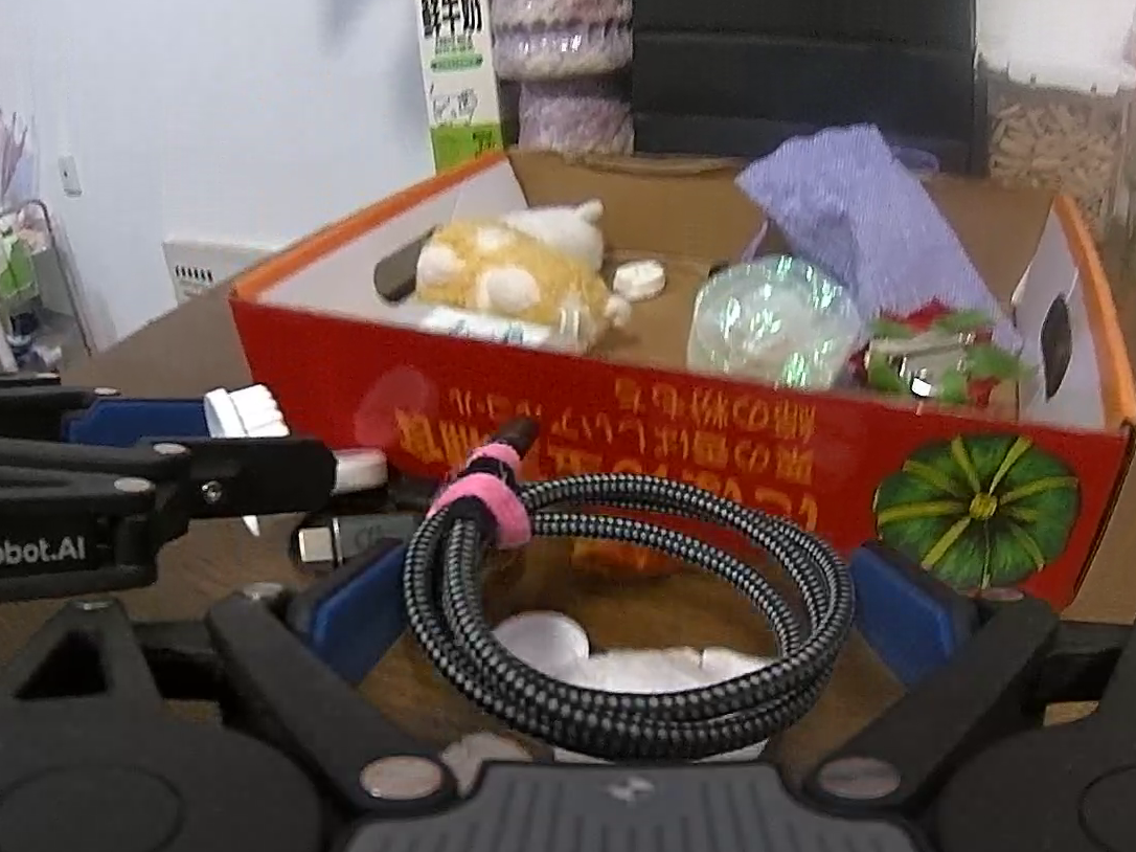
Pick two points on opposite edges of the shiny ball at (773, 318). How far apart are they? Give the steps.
Physical size ≈ 6.4 cm
Edges: (694, 304), (863, 335)
Apparent size = √((863 − 694)² + (335 − 304)²) = 172 px
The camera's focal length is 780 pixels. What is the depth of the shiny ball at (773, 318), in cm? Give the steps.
Depth = focal length × physical size ÷ apparent size = 780 × 6.4 ÷ 172 = 29.0 cm
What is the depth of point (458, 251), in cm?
35.8
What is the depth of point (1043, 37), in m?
0.52
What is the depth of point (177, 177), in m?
1.10
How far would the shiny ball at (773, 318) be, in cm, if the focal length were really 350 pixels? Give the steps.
Depth = focal length × physical size ÷ apparent size = 350 × 6.4 ÷ 172 = 13.0 cm
